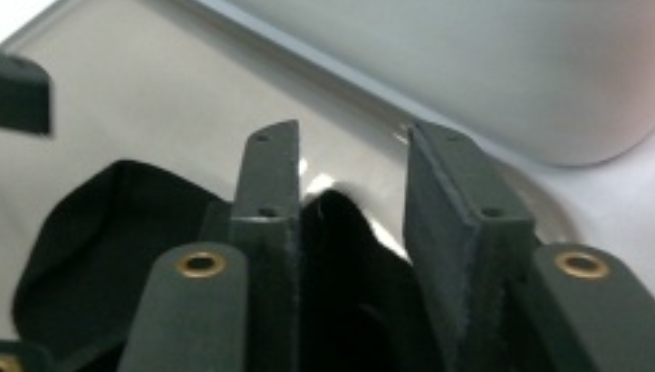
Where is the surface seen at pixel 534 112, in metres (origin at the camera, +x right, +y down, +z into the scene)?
(0.057, -0.021, 0.166)

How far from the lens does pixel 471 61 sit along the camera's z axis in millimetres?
165

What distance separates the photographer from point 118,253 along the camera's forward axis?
208 mm

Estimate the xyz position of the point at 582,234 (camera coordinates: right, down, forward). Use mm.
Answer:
(73, 14, 174)

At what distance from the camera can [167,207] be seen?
0.21m

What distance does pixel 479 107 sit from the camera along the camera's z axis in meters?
0.18

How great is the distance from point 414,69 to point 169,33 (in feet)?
0.48

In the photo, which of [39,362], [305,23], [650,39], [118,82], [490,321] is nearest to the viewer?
[39,362]

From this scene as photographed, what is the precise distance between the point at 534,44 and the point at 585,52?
1.2 cm

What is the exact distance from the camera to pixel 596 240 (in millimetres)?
172

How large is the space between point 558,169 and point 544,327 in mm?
129

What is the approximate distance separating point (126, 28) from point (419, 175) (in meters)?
0.24

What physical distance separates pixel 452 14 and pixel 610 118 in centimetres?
5.2

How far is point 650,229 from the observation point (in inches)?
6.69

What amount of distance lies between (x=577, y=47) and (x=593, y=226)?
6.1 centimetres

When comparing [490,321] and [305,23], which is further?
[305,23]

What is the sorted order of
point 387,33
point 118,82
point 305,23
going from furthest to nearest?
point 118,82, point 305,23, point 387,33

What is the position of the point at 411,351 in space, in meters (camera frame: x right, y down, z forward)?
(0.021, 0.042, 0.156)

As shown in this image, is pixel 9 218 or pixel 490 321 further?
pixel 9 218

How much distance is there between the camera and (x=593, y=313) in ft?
0.21

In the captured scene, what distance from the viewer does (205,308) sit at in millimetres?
64

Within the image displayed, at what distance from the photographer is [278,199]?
0.08m
